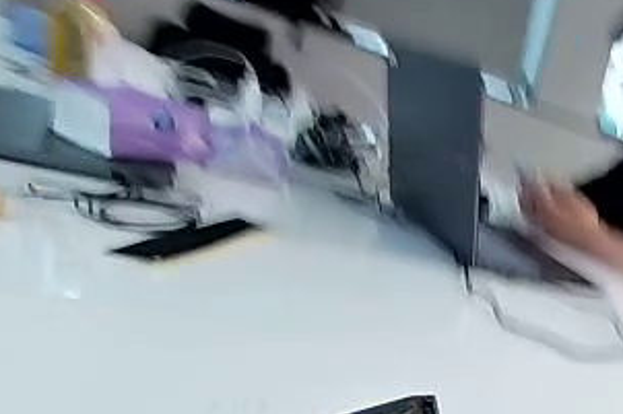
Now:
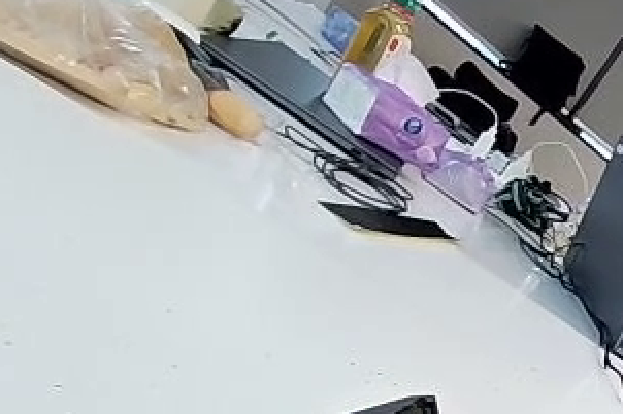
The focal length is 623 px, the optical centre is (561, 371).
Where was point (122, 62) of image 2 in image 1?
out of view
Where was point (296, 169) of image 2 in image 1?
[63, 227]
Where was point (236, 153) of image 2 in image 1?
out of view
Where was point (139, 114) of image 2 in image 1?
out of view
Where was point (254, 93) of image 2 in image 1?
out of view
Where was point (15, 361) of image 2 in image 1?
out of view
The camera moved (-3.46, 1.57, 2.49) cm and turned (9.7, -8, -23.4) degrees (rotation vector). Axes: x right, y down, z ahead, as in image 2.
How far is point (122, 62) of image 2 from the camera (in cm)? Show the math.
Match in image 1: out of view, so can't triangulate
Depth ≈ 41.6 cm
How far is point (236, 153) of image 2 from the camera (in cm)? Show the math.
Match in image 1: out of view, so can't triangulate
Depth ≈ 50.0 cm
